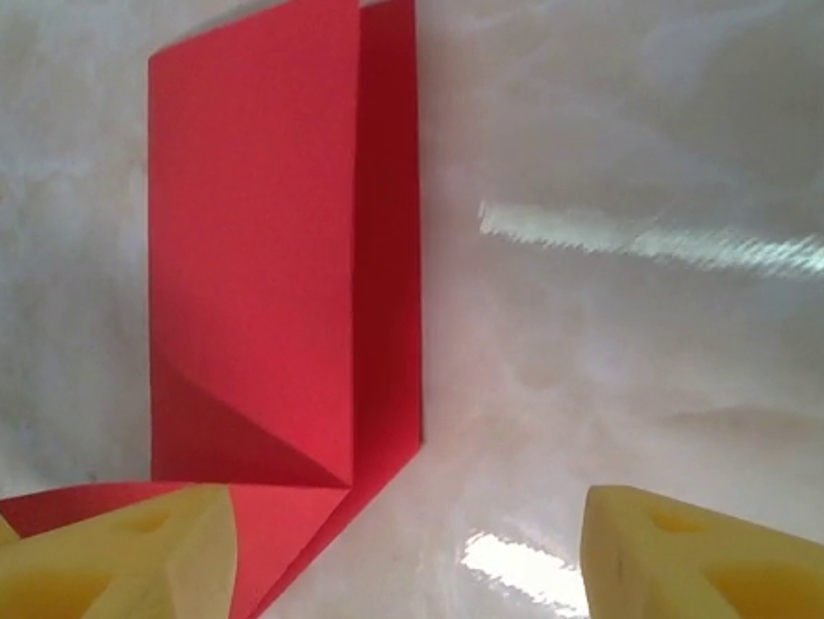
[request] Estimate the camera's range to the red paper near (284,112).
A. 33.6 centimetres
B. 17.0 centimetres
[reply] B
[request] To grab the red paper, do I steer left or right?
A. right
B. left
[reply] B
[request] How far is the red paper from the tool's pointing line, up or down, in the wrist camera image?
A. 2.6 centimetres down
B. 2.6 centimetres up
[reply] B
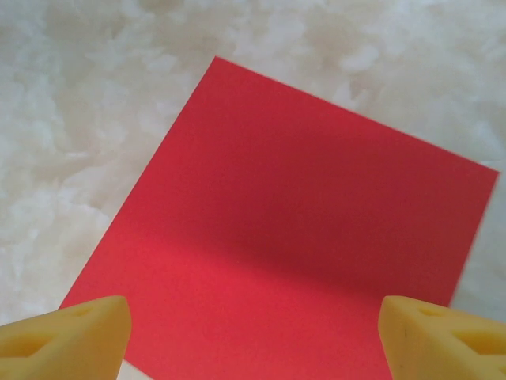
[request] Estimate the camera's range to the red paper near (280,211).
A. 29.7 centimetres
B. 10.5 centimetres
C. 17.7 centimetres
D. 49.8 centimetres
[reply] C
[request] To grab the red paper, do I steer left or right?
A. left
B. right
[reply] B
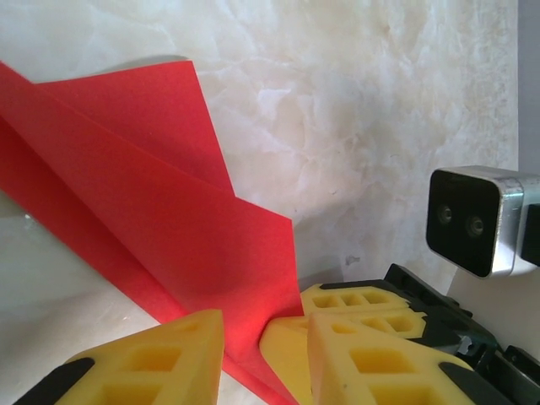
[request] Estimate the camera's range to the layered red paper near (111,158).
A. 31.6 centimetres
B. 14.7 centimetres
C. 10.1 centimetres
D. 21.6 centimetres
[reply] C
[request] To grab the layered red paper, do I steer left or right?
A. right
B. left
[reply] B
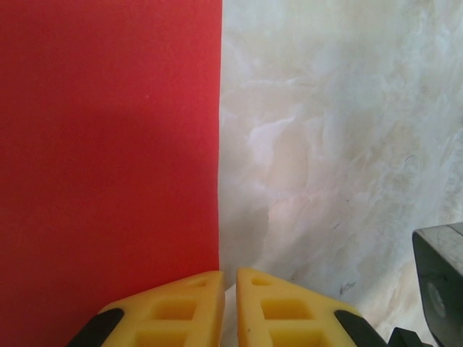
[request] Estimate the camera's range to the red sheet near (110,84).
A. 1.7 centimetres
B. 3.3 centimetres
C. 6.2 centimetres
[reply] C
[request] To grab the red sheet, do I steer left or right?
A. right
B. left
[reply] B
